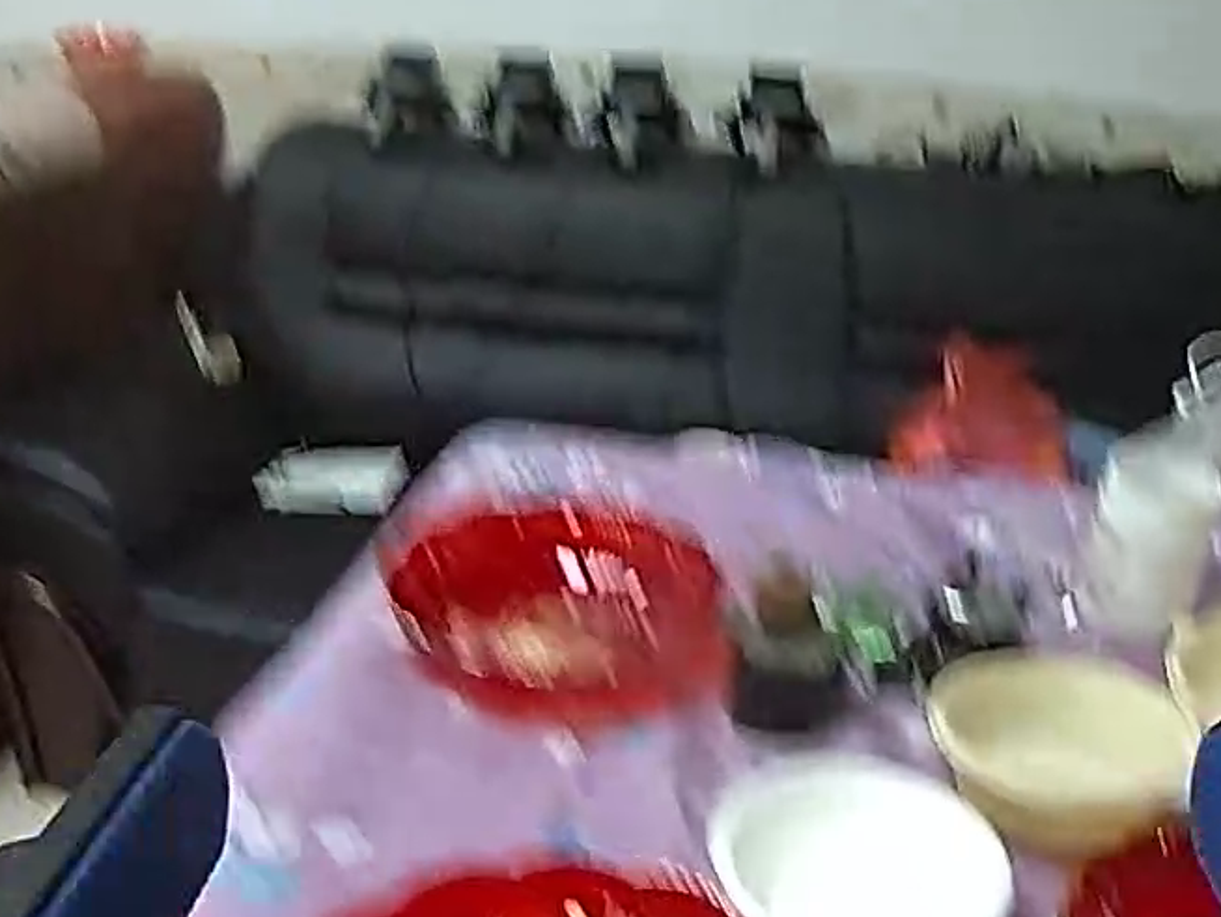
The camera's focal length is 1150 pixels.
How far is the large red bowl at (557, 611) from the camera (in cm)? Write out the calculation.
True size ~ 19.1 cm
Opposite edges: (394, 612), (721, 612)
Size in the image = 721 - 394 = 327 px
Depth = focal length * true size / size in the image = 1150 * 19.1 / 327 = 67.2 cm
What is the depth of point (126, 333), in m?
1.647
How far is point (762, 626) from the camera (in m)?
0.624
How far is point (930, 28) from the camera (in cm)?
182.0
